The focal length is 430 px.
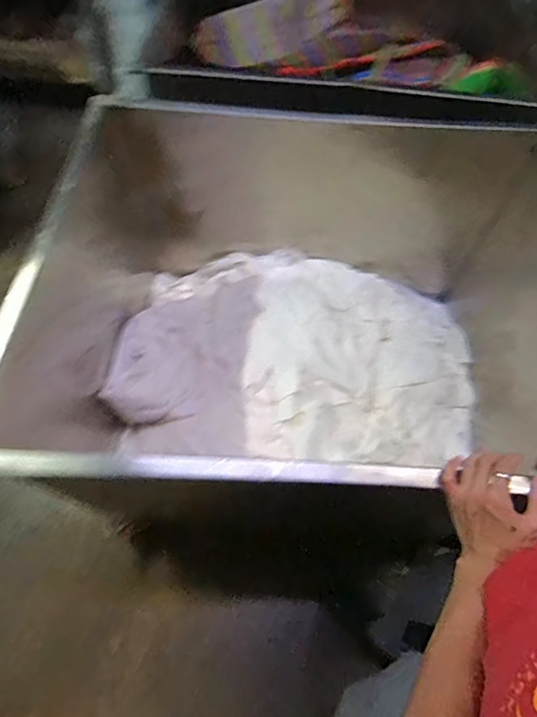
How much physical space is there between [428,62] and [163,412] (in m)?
1.281

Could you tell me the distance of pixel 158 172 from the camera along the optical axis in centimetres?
120.9

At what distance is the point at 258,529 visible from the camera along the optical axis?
1301 millimetres

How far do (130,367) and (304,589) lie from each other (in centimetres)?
82.9

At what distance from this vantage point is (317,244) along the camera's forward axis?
1407 mm

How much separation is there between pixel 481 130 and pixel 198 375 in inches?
33.03

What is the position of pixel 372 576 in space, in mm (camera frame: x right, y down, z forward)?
(310, 647, 1279)

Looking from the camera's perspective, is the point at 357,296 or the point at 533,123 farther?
the point at 357,296

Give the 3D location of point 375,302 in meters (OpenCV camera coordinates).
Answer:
(0.310, -0.162, 1.255)

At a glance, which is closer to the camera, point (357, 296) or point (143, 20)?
point (357, 296)

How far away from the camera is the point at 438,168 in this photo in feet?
3.574

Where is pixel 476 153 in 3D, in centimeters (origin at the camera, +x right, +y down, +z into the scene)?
(48.5, -47.9, 100.6)

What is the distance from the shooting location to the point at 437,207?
120.9 centimetres

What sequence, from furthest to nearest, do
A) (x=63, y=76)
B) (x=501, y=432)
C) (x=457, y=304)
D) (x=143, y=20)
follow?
1. (x=63, y=76)
2. (x=143, y=20)
3. (x=457, y=304)
4. (x=501, y=432)

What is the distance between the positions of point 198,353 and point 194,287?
26.0cm

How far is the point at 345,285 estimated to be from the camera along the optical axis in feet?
4.045

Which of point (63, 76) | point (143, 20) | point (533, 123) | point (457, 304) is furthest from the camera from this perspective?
point (63, 76)

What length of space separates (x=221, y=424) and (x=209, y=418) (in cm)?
3.1

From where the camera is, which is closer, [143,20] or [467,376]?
[467,376]

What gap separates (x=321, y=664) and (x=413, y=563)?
0.385 m

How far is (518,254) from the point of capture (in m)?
1.272

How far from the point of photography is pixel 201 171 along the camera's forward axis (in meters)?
1.232

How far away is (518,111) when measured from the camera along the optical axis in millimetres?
968
